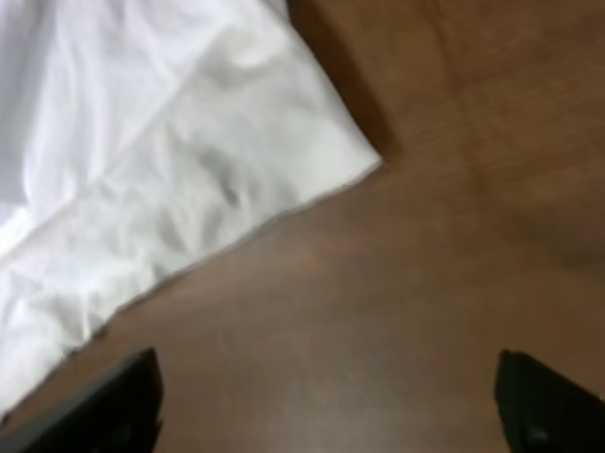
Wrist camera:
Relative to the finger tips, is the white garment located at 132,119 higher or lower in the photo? Higher
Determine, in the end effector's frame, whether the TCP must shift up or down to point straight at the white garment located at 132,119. Up
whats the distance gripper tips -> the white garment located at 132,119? Approx. 16.6cm
